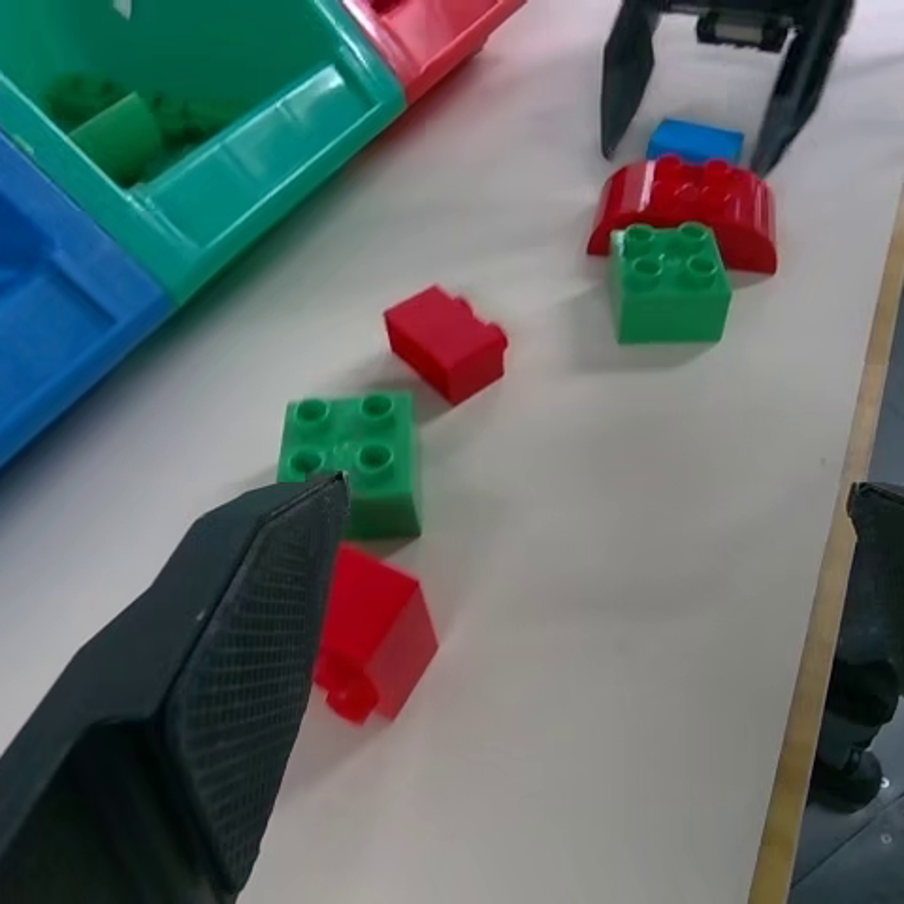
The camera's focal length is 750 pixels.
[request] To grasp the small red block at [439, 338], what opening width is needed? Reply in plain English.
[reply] I'd say 2.4 cm.
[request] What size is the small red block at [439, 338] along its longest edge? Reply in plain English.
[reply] Somewhere around 3.8 cm.
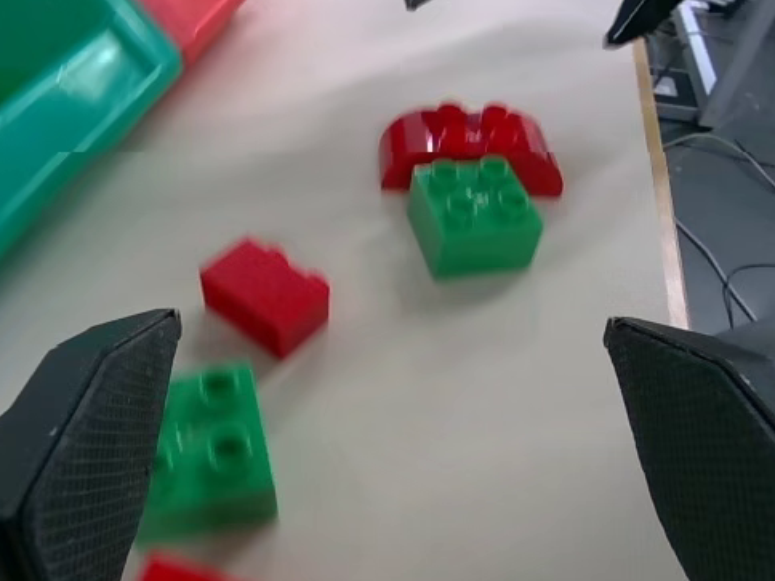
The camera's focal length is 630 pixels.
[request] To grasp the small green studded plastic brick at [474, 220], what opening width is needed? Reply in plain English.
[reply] I'd say 3.9 cm.
